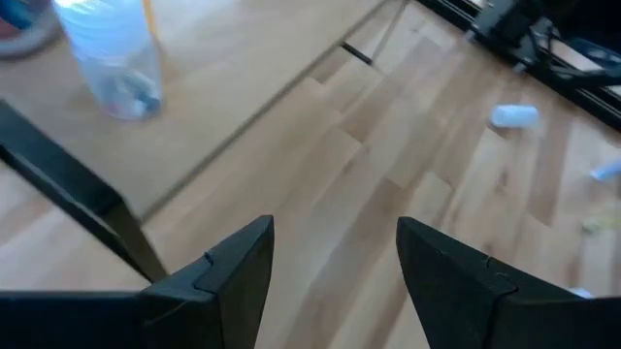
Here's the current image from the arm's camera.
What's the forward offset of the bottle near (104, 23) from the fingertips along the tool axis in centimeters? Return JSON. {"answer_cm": 4.1}
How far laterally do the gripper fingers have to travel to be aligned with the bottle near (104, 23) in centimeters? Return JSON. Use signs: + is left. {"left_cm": 9.3}
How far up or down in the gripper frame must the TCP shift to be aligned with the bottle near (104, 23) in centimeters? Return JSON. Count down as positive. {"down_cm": -7.1}
